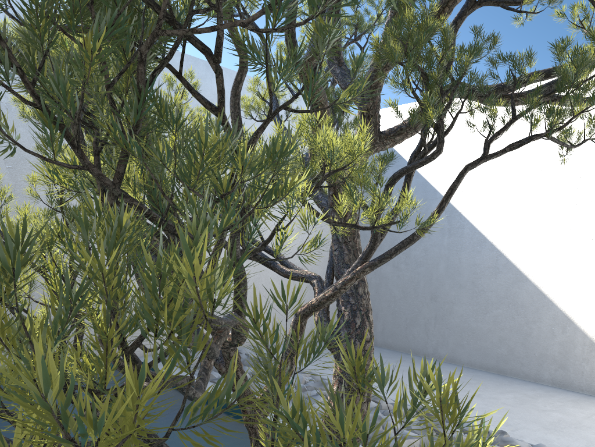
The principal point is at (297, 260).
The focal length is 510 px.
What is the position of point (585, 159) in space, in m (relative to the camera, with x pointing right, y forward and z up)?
(2.44, 4.35, 0.86)

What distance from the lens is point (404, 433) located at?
2.94 m

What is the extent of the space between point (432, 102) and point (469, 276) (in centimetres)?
409

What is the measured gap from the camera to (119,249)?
1.08ft

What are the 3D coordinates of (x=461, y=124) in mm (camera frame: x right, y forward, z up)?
(1671, 5231, 1388)

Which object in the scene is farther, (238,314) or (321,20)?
(238,314)

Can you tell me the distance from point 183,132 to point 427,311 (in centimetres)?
518

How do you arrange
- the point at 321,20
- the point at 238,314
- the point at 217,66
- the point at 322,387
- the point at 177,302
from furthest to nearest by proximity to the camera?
the point at 322,387 → the point at 238,314 → the point at 217,66 → the point at 321,20 → the point at 177,302

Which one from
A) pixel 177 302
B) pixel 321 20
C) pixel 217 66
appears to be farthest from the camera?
pixel 217 66

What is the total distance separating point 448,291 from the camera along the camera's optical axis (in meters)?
5.26

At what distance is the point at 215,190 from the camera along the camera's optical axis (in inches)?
18.0

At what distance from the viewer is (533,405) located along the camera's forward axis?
12.5 ft

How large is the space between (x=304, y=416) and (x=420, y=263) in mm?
5431

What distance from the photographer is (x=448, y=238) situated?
5.29 metres

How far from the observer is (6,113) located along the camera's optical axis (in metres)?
3.76

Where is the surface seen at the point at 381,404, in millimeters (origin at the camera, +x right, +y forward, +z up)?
(566, 3467, -965)

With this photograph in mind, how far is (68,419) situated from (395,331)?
5.72 m

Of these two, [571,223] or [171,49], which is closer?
[171,49]

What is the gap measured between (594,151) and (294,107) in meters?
2.93

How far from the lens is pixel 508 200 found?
483 cm

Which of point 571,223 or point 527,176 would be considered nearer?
point 571,223

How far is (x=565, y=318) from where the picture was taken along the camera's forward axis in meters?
4.42

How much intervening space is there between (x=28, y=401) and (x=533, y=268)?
4.99m
